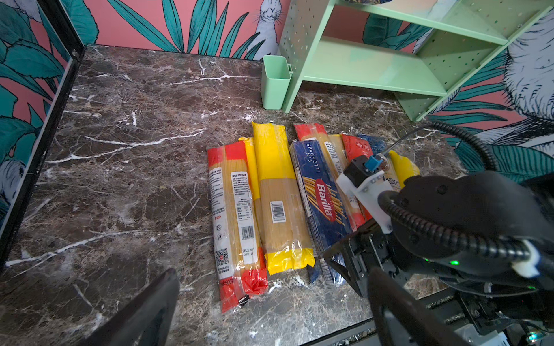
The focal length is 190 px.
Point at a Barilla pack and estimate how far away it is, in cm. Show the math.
Position in the image: (327, 220)
Edges: (306, 215), (343, 206)
Size in pixels = sqrt((343 - 306)^2 + (215 - 206)^2) = 38 px
True size: about 7.7 cm
Depth = focal length * true size / size in pixels = 190 * 7.7 / 38 = 38.5 cm
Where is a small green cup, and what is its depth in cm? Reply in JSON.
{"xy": [275, 71], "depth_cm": 52.7}
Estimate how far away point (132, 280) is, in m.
0.30
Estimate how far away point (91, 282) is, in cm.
29.1
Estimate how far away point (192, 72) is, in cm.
55.9
